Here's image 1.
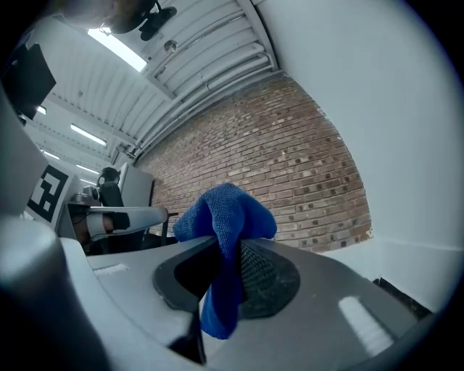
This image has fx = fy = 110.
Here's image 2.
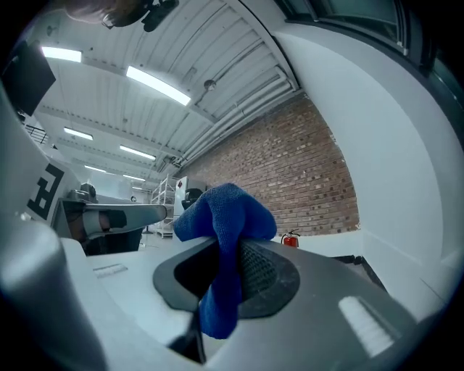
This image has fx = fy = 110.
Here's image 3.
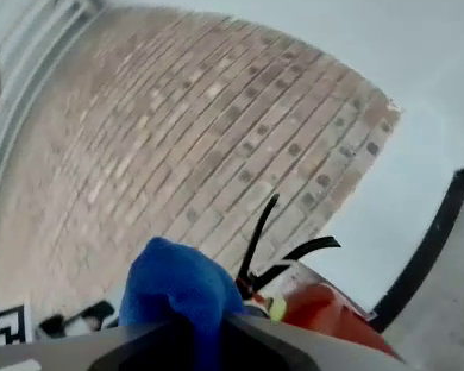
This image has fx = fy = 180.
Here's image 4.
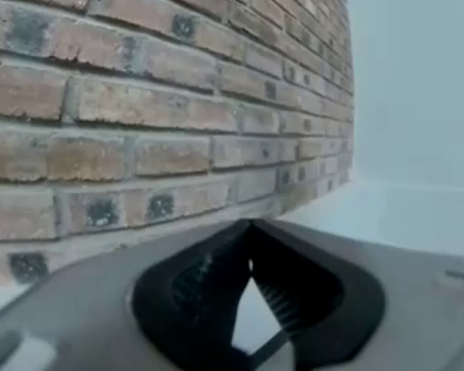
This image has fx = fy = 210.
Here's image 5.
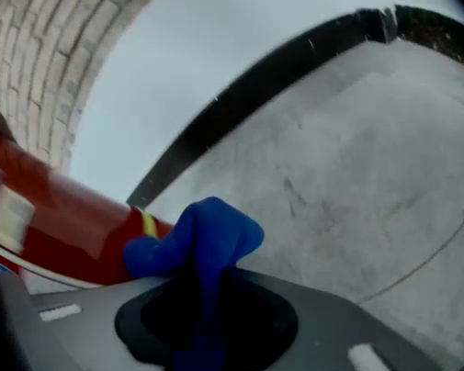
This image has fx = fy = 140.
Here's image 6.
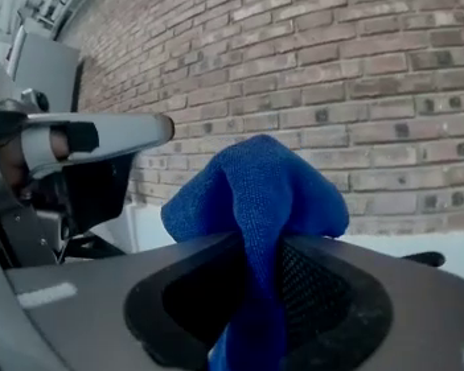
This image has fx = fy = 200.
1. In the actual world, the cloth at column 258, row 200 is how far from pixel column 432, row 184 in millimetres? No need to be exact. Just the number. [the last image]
488
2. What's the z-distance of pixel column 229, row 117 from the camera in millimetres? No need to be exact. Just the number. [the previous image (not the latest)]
317
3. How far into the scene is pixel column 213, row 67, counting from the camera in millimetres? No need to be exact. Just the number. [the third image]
636
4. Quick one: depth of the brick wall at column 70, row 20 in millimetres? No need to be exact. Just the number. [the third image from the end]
128
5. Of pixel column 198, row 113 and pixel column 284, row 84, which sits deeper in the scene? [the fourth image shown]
pixel column 284, row 84
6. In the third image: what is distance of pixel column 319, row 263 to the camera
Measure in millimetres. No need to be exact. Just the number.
433
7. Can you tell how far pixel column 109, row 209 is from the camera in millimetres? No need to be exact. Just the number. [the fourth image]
216
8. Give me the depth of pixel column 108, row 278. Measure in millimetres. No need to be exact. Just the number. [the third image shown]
524
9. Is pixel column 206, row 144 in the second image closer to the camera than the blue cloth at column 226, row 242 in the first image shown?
No
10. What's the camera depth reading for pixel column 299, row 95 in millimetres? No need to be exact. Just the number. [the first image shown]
860
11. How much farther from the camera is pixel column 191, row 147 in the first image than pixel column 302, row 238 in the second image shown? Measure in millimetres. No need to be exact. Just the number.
407
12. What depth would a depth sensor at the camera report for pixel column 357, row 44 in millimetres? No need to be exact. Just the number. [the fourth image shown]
618
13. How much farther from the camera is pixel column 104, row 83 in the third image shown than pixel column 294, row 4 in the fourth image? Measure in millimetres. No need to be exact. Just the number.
395
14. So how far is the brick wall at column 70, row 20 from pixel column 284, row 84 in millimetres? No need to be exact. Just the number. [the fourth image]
370
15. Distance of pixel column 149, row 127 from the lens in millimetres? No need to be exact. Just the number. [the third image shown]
625
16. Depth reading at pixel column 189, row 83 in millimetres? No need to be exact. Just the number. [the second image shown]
1463
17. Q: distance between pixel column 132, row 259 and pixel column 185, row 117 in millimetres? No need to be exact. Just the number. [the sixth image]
682
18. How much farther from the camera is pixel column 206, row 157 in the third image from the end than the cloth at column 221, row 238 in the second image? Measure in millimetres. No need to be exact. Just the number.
192
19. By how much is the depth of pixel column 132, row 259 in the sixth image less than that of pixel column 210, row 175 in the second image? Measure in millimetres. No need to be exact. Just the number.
2486
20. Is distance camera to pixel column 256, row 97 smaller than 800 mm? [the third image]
Yes
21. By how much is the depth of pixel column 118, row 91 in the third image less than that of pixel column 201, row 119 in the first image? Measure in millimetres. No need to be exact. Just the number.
842
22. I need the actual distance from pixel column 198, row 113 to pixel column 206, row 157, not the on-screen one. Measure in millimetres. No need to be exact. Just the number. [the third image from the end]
64
